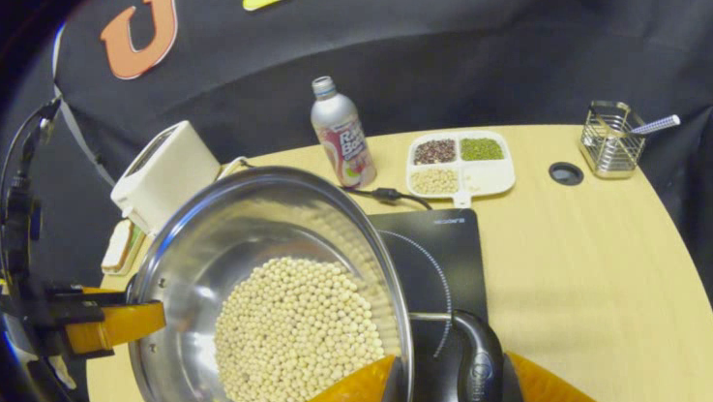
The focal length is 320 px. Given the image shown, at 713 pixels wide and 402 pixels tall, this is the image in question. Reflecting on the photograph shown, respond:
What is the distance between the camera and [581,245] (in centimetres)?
28.0

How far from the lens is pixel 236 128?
2.415 ft

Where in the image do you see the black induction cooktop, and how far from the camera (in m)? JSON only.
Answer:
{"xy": [447, 256], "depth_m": 0.291}

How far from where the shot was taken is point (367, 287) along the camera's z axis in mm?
212

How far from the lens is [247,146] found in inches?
30.64

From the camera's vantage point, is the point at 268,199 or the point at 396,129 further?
the point at 396,129

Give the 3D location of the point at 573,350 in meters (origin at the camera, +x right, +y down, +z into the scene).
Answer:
(0.191, 0.155, 0.203)

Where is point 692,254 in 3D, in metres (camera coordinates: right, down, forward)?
(0.848, 0.126, 0.438)

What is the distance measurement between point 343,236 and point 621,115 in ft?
1.361

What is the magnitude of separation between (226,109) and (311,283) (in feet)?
2.089

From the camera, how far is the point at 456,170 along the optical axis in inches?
16.76

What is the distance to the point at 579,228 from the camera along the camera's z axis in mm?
298

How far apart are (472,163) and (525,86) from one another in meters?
0.273

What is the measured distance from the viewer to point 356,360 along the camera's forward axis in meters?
0.184

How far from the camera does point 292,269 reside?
0.818ft

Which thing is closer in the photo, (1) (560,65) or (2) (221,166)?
(1) (560,65)

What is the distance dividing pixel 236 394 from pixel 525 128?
1.875 ft

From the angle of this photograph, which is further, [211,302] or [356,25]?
[356,25]

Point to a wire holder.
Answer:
(609,139)
